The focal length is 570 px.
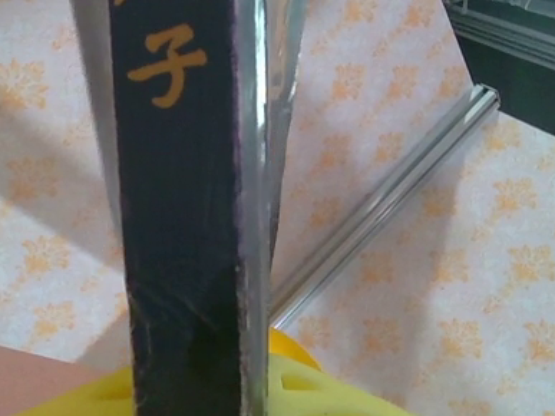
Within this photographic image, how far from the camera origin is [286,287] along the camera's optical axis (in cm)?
80.9

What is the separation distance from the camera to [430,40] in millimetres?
717

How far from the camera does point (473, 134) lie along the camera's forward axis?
812 mm

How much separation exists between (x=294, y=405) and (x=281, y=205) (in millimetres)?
651

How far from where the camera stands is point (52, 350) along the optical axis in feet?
2.10

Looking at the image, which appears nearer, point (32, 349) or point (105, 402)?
point (105, 402)

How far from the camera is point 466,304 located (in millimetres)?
717

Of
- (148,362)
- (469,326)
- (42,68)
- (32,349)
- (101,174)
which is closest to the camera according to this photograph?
(148,362)

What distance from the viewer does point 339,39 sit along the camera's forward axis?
0.63 m

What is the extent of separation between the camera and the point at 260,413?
0.06 metres

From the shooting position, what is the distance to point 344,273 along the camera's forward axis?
2.669 feet

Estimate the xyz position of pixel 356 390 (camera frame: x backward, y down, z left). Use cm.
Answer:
(-8.1, 2.5, -1.1)

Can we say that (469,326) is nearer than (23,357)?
No

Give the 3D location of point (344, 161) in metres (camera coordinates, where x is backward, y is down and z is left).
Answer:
(-0.749, -0.061, -0.086)

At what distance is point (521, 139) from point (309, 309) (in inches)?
14.29

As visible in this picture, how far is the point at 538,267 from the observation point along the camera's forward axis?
69.8cm

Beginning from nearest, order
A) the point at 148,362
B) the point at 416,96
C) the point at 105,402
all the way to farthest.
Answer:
1. the point at 148,362
2. the point at 105,402
3. the point at 416,96

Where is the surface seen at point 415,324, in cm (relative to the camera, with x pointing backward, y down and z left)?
(-73.5, 14.5, -16.9)

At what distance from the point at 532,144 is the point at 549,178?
5.6 cm

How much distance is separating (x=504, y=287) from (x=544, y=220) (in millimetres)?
96

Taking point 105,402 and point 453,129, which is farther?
point 453,129

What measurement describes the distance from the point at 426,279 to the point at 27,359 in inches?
20.59

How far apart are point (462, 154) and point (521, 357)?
281 millimetres
